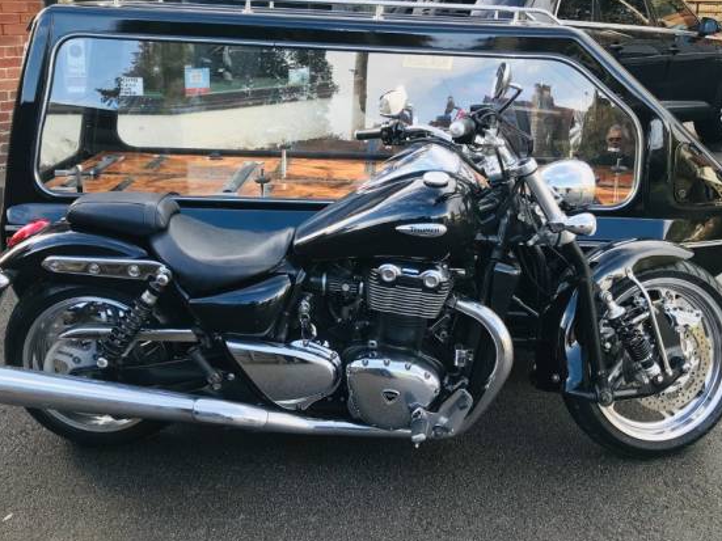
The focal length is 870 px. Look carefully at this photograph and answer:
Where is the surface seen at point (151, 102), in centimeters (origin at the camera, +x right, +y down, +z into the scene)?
(-91, -72, 368)

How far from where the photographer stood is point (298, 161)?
12.8 ft

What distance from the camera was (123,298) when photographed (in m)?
3.05

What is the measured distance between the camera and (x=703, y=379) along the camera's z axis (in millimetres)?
3389

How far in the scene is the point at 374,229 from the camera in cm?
281

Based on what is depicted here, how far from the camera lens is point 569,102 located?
371 cm

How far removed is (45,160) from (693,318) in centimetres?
261

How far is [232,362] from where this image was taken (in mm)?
2963

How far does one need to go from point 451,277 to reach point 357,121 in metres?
1.23

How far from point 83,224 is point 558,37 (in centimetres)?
204

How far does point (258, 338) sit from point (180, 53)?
4.33ft

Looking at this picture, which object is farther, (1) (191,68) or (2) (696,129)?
(2) (696,129)

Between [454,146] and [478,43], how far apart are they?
80 cm

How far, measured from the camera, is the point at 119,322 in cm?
298

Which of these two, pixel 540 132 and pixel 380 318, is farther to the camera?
pixel 540 132

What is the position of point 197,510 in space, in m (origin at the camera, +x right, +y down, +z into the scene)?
(-0.56, 0.82, 2.98)

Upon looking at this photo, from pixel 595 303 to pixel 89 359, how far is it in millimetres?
1825

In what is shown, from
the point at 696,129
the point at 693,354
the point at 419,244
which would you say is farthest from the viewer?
the point at 696,129

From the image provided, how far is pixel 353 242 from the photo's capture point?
2.84 metres

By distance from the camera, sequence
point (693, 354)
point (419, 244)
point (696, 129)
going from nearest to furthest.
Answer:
point (419, 244), point (693, 354), point (696, 129)

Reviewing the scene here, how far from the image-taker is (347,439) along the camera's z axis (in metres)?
3.46

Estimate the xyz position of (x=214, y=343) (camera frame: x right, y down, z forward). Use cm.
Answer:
(-51, 25, 298)

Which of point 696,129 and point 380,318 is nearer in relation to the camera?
point 380,318
